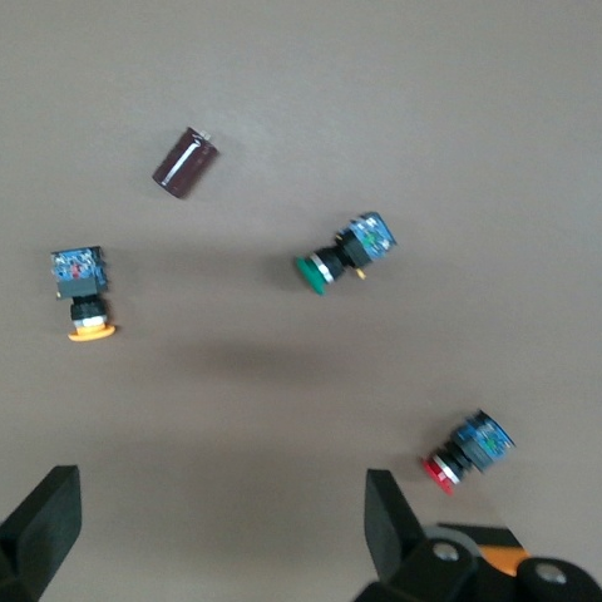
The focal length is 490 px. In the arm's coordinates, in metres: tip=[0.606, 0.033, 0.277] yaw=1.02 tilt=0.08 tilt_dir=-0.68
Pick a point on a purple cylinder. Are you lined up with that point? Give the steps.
Purple cylinder: at (193, 153)
Spot straight below the gripper: (246, 310)
Gap right in the picture: about -0.039 m
Gap up in the picture: about 0.133 m
Picture right, in the arm's axes = (cos(yaw), sin(yaw)) = (cos(1.02), sin(1.02)) = (0.523, 0.852)
Picture up, in the arm's axes = (-sin(yaw), cos(yaw)) = (-0.852, 0.523)
Move = gap right * picture right + gap up * picture up = -0.039 * (0.523, 0.852) + 0.133 * (-0.852, 0.523) = (-0.134, 0.036) m
Target = tip + move = (0.606, 0.033) + (-0.134, 0.036) = (0.472, 0.069) m
Length of the move = sqrt((-0.134)^2 + 0.036^2) = 0.139 m
Lined up (within 0.02 m)? 0.139 >= 0.02, so no
